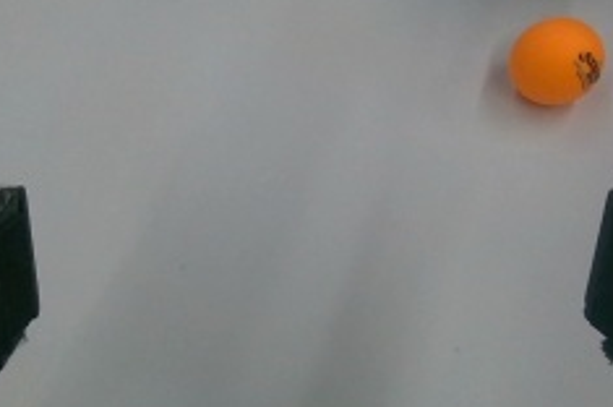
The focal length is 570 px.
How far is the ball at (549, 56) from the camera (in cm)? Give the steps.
Actual size ≈ 3.8 cm
Edges: (524, 31), (585, 92)
Size in the image = √((585 - 524)² + (92 - 31)²) = 86 px
Distance from the camera = focal length · actual size / size in the image = 570 · 3.8 / 86 = 25.2 cm
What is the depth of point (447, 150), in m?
0.28
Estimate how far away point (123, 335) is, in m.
0.26
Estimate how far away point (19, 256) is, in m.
0.08
